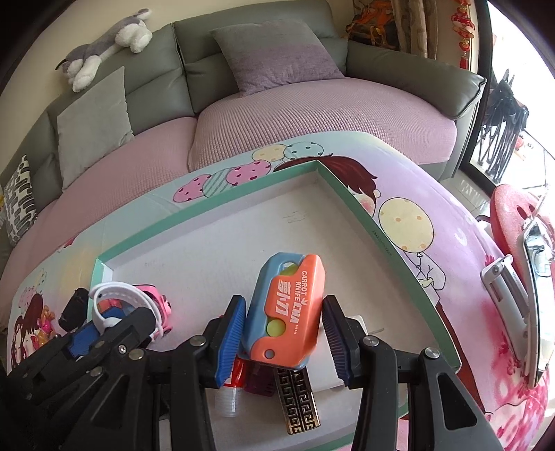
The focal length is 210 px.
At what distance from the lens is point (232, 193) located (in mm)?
209

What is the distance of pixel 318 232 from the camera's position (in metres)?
0.195

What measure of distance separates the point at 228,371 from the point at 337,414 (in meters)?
0.091

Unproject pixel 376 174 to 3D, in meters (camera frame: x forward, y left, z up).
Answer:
(0.230, -0.115, 0.085)

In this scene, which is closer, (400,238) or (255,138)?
(400,238)

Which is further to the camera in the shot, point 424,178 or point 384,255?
point 424,178

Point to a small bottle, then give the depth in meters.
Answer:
(230, 392), 0.114 meters

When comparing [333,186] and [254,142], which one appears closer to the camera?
[333,186]

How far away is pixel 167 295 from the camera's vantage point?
0.181 metres

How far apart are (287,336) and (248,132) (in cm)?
39.6

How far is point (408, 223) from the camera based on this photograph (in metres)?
0.181

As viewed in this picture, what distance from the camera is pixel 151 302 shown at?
14.4 centimetres

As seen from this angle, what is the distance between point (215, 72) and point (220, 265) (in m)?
0.815

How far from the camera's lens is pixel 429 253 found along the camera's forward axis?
15.9cm

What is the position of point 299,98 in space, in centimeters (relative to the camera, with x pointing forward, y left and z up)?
(46.1, -4.8, 38.3)

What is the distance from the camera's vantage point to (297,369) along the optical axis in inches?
3.90

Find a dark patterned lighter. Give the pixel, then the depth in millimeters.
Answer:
[298, 398], 105 millimeters

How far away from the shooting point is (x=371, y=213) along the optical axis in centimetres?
19.4

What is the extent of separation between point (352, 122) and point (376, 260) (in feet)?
1.151
